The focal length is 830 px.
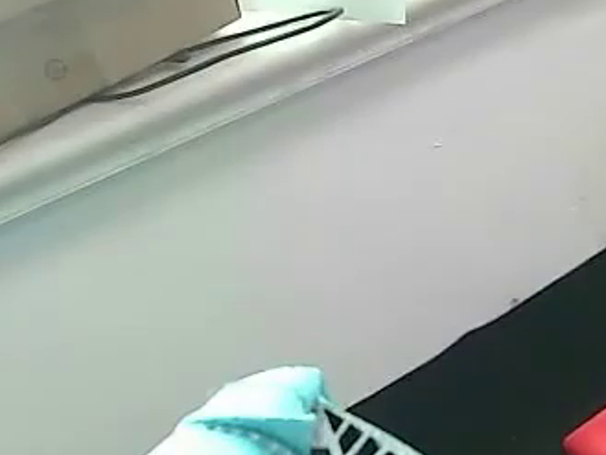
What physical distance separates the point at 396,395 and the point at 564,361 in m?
0.125

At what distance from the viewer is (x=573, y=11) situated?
60.0 centimetres

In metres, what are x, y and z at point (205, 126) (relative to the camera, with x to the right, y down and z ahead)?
(-0.053, -0.055, 0.468)

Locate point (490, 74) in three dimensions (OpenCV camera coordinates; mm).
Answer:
(131, -107, 579)

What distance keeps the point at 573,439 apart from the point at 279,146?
0.243 metres

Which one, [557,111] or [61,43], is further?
[557,111]

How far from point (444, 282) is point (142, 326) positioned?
0.229 m

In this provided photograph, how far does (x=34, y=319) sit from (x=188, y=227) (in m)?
0.098

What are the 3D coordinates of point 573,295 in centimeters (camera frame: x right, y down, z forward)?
(21.5, 5.4, 64.4)

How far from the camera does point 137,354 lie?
50.0cm

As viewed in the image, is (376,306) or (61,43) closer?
(61,43)

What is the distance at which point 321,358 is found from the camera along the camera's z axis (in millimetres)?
570

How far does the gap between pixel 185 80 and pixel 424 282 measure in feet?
0.779

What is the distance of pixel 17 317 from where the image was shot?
1.508 feet

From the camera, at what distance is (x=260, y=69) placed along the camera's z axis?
474 mm

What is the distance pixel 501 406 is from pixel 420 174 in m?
0.171

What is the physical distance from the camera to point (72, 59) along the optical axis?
425mm

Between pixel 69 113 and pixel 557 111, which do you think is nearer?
pixel 69 113

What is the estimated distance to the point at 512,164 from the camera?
2.019ft

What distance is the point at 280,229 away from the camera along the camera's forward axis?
0.527 meters

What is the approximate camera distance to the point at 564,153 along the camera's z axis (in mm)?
639
